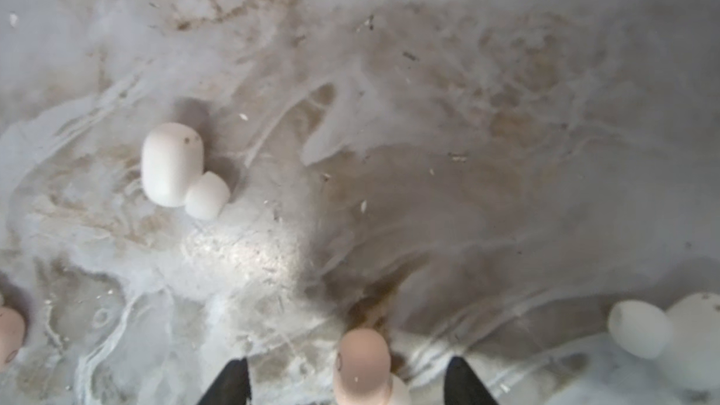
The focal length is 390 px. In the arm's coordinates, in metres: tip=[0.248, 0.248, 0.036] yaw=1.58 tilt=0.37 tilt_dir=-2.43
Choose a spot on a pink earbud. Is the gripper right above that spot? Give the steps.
Pink earbud: pixel (362, 380)
Spot straight below the gripper: (358, 334)
Offset right in the image: about 0.002 m
Offset up in the image: about -0.010 m
Image right, in the arm's axes = (cos(yaw), sin(yaw)) = (cos(1.58), sin(1.58)) = (-0.009, 1.000)
Image up, in the arm's axes = (-sin(yaw), cos(yaw)) = (-1.000, -0.009)
Move = offset right * image right + offset up * image up = 0.002 * (-0.009, 1.000) + (-0.010) * (-1.000, -0.009) = (0.010, 0.002) m
New position = tip + move = (0.248, 0.248) + (0.010, 0.002) = (0.258, 0.250) m
Distance to move = sqrt(0.010^2 + 0.002^2) = 0.010 m
Lined up (within 0.02 m)? 0.010 < 0.02, so yes
